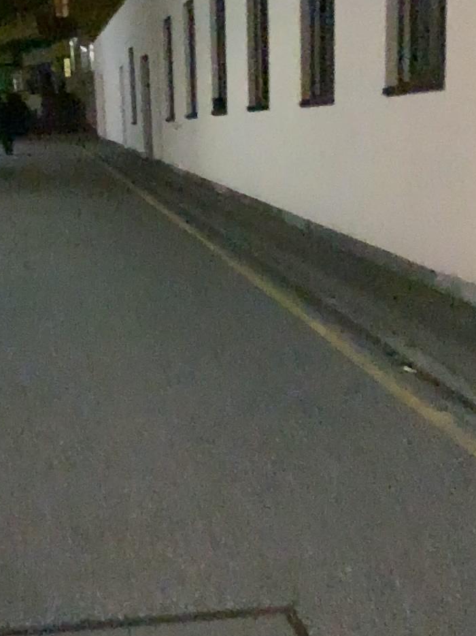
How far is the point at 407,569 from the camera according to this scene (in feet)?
10.7

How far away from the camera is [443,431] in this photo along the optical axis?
4594 mm

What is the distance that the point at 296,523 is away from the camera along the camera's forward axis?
11.8ft

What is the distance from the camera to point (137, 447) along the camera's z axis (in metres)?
4.35

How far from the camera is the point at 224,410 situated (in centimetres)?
482

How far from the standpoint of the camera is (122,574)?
3.20 m
